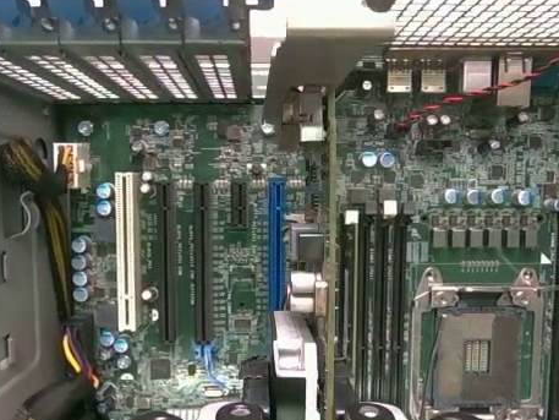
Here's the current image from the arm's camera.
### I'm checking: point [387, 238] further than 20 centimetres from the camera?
yes

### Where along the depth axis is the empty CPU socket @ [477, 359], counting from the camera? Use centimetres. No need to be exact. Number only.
28

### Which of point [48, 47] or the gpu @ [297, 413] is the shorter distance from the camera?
gpu @ [297, 413]

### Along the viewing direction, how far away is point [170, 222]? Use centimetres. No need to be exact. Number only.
26

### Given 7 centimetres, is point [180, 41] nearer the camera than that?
no

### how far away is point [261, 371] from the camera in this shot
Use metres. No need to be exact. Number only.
0.14

